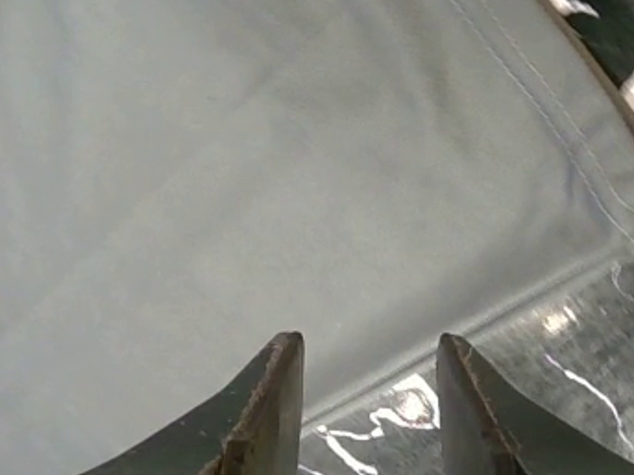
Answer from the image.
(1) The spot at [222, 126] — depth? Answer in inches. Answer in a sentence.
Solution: The camera is 9.4 in from the spot at [222, 126].
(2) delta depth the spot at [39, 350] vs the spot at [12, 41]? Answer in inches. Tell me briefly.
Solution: Just about 2.9 in.
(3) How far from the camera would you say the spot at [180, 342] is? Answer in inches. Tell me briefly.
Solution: 11.5 in from the camera.
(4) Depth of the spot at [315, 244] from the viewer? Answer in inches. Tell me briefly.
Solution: Roughly 9.9 in from the viewpoint.
